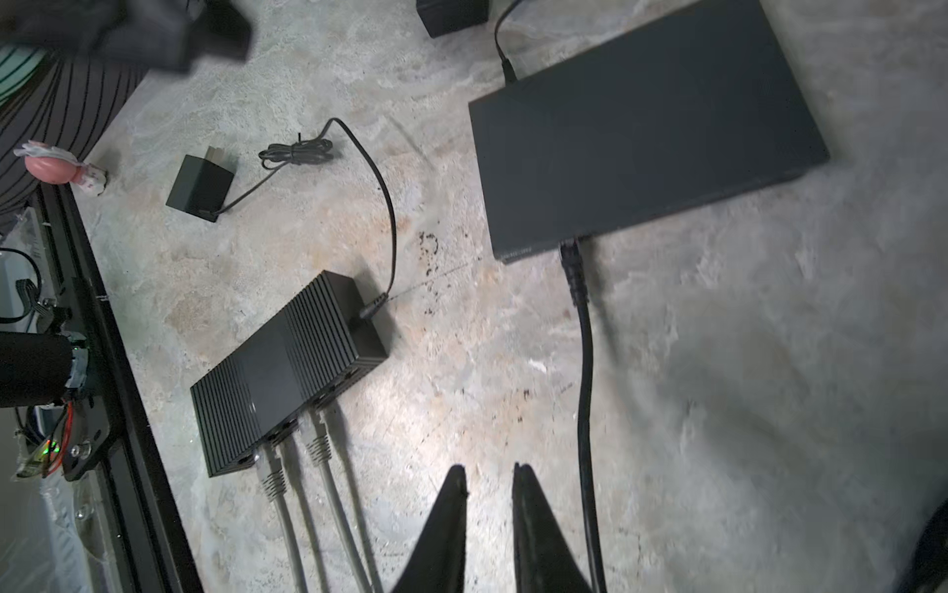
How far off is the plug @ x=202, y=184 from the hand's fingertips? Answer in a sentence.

Measured at the fingertips, my distance to the plug @ x=202, y=184 is 36.1 centimeters.

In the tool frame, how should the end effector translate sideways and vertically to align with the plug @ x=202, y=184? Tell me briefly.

Move 25.6 centimeters left and 3.3 centimeters up.

